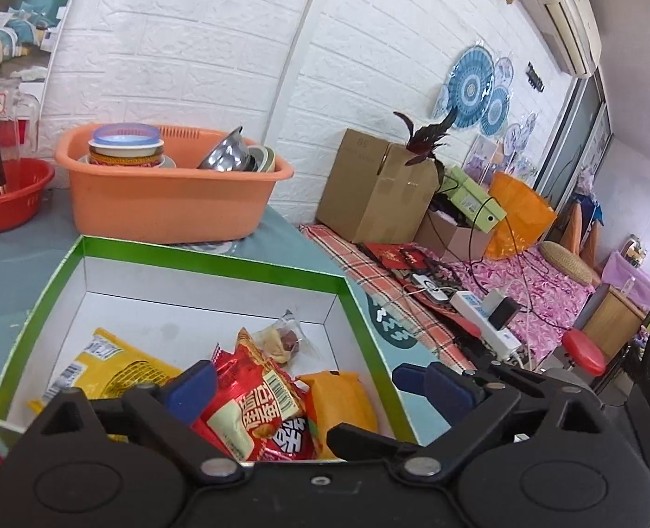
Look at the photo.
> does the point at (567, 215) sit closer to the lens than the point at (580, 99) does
No
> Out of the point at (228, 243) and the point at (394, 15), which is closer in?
That would be the point at (228, 243).
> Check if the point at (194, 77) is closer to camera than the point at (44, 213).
No
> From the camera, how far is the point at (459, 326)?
Maybe 0.643 metres.
